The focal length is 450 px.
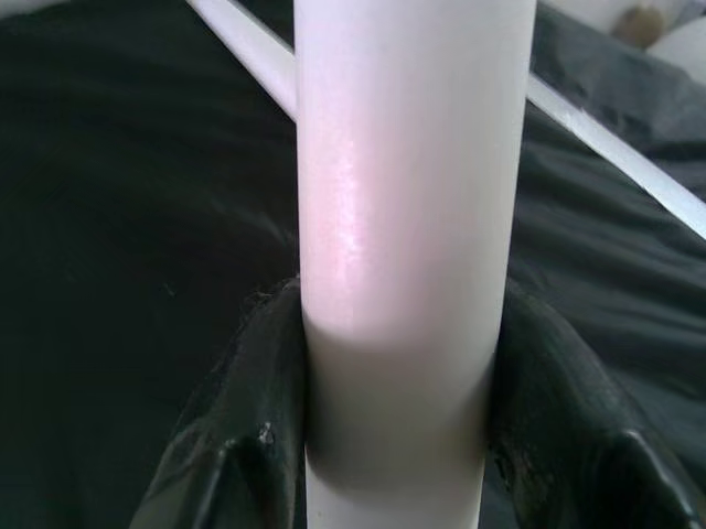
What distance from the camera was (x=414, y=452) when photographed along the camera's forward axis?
72 mm

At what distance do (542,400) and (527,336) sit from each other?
0.01 m

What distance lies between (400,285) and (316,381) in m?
0.02

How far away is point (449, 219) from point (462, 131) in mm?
12

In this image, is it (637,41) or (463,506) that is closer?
(463,506)

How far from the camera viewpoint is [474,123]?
0.06 m

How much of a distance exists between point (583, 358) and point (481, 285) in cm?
1.7

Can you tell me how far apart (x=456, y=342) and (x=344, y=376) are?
0.02 m

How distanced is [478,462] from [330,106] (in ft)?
0.21

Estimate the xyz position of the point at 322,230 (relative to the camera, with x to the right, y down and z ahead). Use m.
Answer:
(-0.004, -0.004, 0.069)

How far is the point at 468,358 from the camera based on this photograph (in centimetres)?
6.9

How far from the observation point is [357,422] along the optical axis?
2.82 inches

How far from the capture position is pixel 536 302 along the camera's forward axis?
0.08 meters

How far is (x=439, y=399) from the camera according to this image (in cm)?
6.9

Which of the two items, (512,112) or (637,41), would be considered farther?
(637,41)

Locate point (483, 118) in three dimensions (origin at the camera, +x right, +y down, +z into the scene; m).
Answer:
(0.019, -0.020, 0.063)

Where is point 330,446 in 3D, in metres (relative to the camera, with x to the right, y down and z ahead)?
(-0.003, 0.032, 0.076)

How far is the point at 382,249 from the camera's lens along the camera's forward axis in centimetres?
6.5

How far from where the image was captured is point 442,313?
0.215 feet

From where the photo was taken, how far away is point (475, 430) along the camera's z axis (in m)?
0.07

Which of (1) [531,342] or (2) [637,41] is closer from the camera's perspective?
(1) [531,342]
